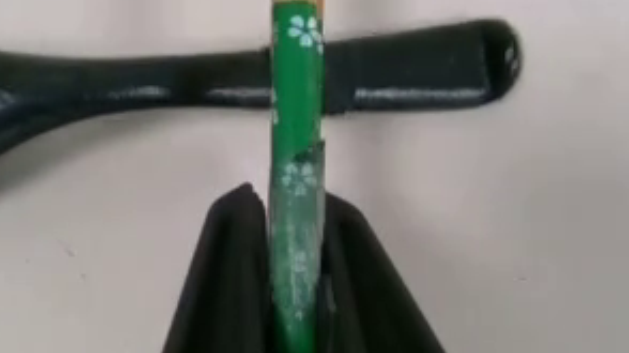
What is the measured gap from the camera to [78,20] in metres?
0.16

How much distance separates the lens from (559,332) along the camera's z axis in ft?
0.51

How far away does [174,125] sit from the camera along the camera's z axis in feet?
0.51

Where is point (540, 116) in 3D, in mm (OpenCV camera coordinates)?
(50, -13, 165)

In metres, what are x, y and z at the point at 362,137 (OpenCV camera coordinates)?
(0.010, -0.008, 0.160)

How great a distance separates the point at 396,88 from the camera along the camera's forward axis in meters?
0.15

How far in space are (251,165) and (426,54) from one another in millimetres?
45

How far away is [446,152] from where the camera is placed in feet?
0.53

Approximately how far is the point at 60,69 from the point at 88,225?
37 millimetres

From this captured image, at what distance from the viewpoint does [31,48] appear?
6.13 inches

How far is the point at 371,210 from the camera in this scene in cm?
15.7

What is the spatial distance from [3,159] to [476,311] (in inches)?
4.35

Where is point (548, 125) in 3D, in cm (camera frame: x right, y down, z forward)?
(5.2, -1.1, 16.5)

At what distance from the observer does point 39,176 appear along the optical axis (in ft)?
0.49

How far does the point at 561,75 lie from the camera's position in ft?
0.55

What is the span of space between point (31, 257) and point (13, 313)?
0.042ft
